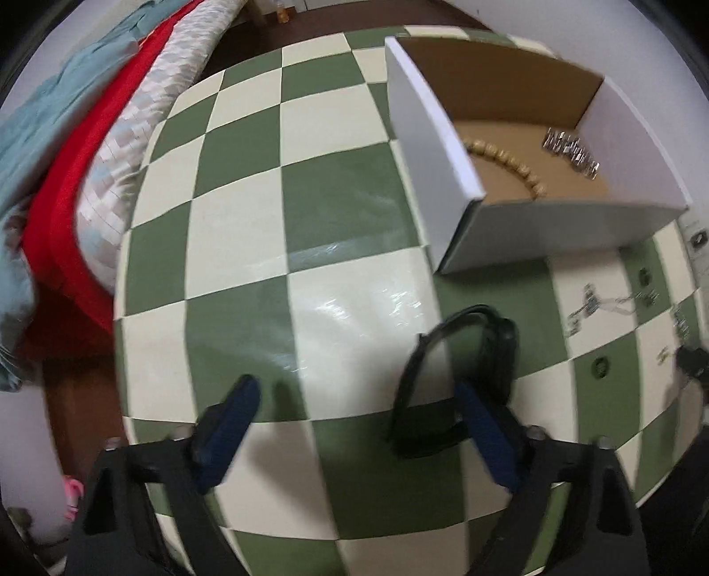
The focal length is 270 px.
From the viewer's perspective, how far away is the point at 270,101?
183 millimetres

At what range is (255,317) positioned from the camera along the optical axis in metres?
0.14

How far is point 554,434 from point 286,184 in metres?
0.22

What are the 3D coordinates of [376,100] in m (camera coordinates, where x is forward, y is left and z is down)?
(0.168, -0.015, -0.155)

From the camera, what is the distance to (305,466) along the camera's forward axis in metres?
0.12

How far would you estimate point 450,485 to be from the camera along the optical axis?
113 millimetres

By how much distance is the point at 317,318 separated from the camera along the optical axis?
0.14 metres

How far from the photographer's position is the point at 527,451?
61mm

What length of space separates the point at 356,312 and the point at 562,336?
11.9 cm

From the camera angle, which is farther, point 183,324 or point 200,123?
point 200,123

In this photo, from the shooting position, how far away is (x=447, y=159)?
0.245 feet

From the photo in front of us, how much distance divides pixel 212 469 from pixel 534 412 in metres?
0.15

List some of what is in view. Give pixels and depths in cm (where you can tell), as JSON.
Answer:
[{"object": "white box", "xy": [437, 146], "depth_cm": 8.1}, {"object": "gold bead bracelet", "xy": [505, 161]}, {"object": "shiny silver bracelet", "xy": [571, 148]}, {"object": "black watch", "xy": [500, 356], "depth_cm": 9.1}]

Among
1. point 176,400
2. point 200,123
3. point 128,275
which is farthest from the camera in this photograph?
point 200,123

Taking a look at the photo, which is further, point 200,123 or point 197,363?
point 200,123

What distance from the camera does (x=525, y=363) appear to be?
0.399 ft

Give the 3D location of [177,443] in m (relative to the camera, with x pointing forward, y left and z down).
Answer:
(0.062, 0.055, 0.044)

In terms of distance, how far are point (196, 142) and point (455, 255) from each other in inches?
9.36
